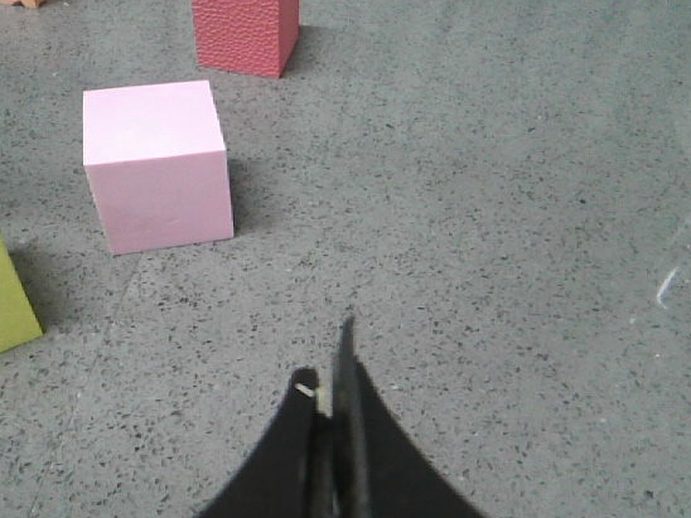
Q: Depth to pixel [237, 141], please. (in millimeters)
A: 384 mm.
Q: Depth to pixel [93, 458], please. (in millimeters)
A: 242 mm.
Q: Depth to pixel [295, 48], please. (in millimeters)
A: 468 mm.
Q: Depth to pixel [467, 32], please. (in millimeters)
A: 506 mm.
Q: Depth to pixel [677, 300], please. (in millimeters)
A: 323 mm.
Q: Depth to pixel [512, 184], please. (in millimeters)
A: 376 mm.
